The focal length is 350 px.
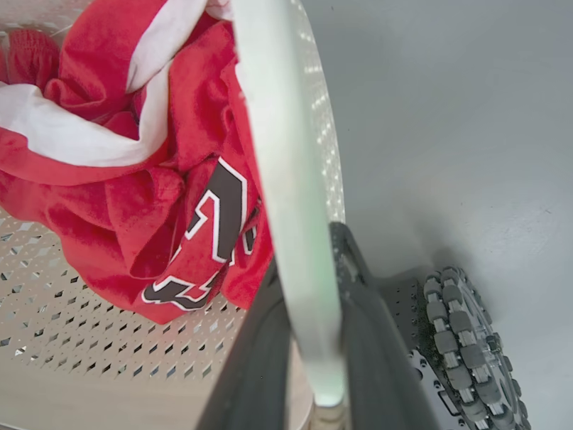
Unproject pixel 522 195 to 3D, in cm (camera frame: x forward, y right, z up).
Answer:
(40.1, 28.6, 2.4)

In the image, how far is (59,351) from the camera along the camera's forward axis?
234 millimetres

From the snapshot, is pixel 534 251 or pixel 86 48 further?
pixel 534 251

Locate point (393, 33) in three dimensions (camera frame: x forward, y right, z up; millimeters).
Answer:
(354, 111, 192)

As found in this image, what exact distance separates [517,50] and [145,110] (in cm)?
36.8

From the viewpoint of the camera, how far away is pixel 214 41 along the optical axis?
20.4 cm

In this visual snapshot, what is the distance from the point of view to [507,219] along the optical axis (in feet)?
1.372

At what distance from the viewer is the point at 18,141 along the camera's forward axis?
199 mm

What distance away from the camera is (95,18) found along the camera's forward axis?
205 millimetres

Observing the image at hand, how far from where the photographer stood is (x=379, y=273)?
49.1 cm

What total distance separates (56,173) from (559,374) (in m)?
0.628

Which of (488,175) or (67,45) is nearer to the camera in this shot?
(67,45)

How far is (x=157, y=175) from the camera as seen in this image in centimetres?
20.4

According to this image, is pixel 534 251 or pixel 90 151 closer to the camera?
pixel 90 151

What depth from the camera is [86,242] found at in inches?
8.14

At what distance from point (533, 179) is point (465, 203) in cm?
8.1

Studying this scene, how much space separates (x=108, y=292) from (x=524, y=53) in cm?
43.7

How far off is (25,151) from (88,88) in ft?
0.164

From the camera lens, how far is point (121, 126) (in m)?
0.206

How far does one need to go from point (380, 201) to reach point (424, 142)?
0.308 feet

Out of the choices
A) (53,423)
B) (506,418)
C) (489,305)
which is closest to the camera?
(53,423)

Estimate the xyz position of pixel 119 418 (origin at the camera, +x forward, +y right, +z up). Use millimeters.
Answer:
(190, -90, -110)

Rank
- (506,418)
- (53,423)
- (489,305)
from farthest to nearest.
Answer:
(489,305) > (506,418) > (53,423)
